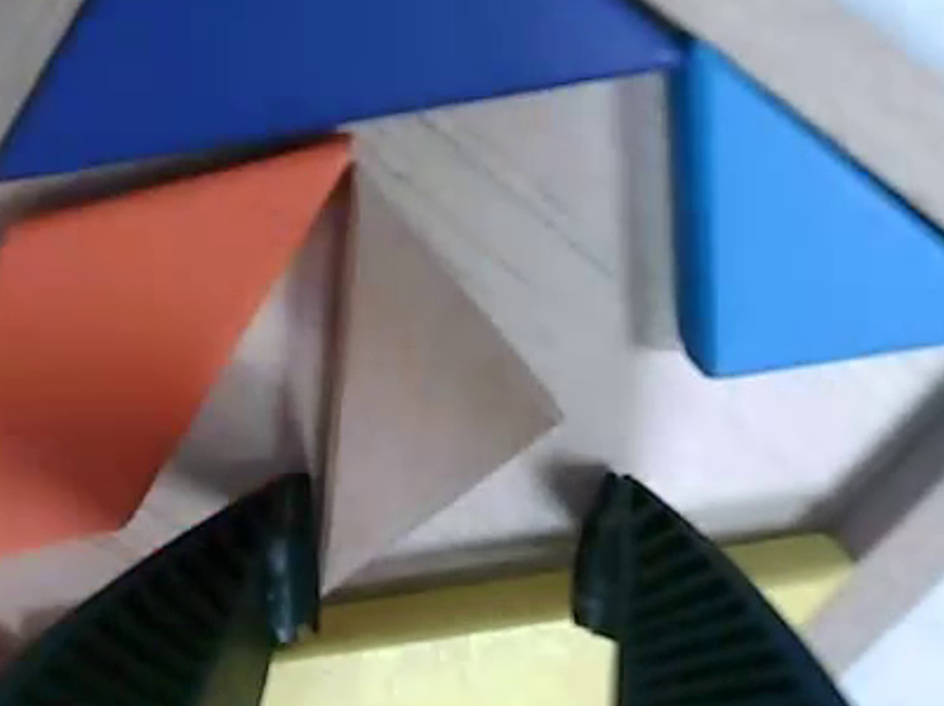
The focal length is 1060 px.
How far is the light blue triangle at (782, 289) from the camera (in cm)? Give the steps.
Physical span ≈ 2.5 cm
Endpoints: (713, 377), (871, 178)
Span in pixels = √((871 − 713)² + (377 − 178)²) = 254 px
Depth = focal length × physical span ÷ span in pixels = 1060 × 2.5 ÷ 254 = 10.4 cm
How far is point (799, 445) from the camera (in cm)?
12.7
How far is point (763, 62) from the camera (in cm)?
10.5
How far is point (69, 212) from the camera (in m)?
0.108
